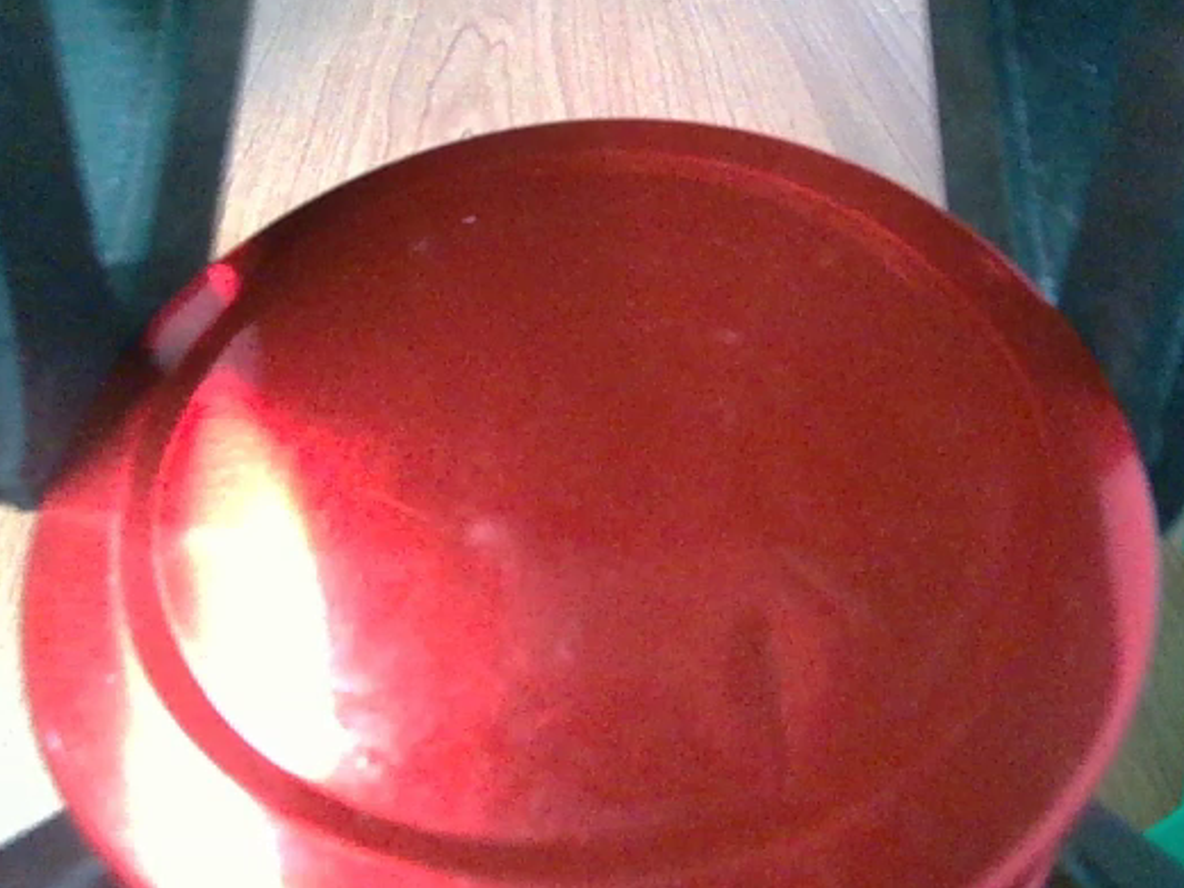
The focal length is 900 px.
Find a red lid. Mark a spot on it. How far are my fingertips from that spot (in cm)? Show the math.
Where the fingertips would meet: pixel (619, 751), depth ≈ 9.5 cm
Red lid: pixel (599, 563), depth ≈ 4.8 cm
Forward = object depth − fingertip depth = 4.8 − 9.5 = -4.7 cm
Right of the fingertips ≈ -0.2 cm
Down from the fingertips ≈ -2.7 cm
Distance = √(forward² + right² + down²) = √((-4.7)² + (-0.2)² + (-2.7)²) = 5.4 cm
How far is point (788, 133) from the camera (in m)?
0.31
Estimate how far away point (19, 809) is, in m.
0.15
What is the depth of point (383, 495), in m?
0.05
